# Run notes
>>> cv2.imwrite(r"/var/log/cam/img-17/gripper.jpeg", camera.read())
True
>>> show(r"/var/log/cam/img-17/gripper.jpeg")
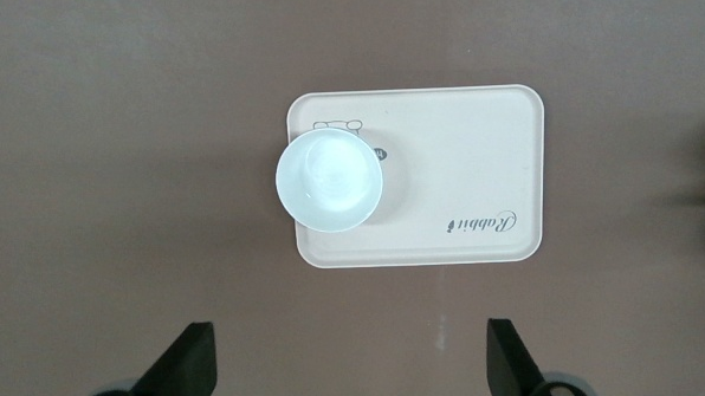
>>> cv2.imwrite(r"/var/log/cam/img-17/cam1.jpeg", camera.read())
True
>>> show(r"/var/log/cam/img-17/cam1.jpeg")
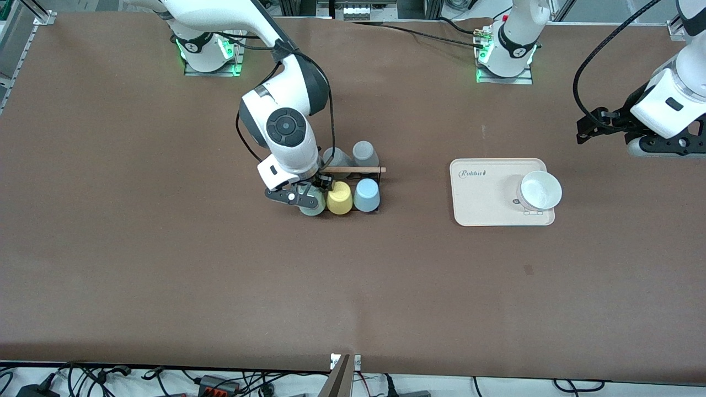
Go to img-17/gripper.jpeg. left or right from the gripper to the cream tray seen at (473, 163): right
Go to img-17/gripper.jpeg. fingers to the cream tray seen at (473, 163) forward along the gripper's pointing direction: 401mm
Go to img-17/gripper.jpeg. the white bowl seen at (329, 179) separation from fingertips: 394mm
